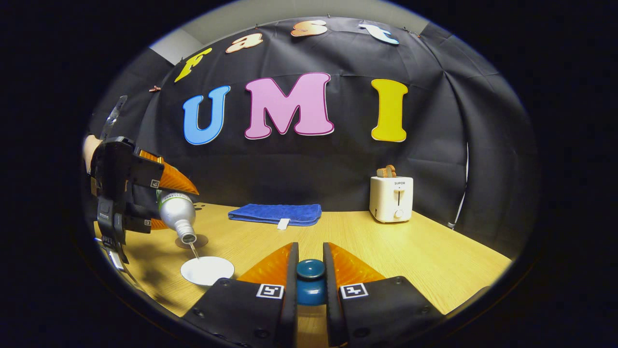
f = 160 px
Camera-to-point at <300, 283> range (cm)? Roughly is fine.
8

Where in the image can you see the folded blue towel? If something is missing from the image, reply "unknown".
<274, 213>

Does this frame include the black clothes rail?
no

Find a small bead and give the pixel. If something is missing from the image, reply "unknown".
unknown

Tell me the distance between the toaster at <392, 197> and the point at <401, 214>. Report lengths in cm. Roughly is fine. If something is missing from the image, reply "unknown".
7

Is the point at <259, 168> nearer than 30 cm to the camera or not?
no

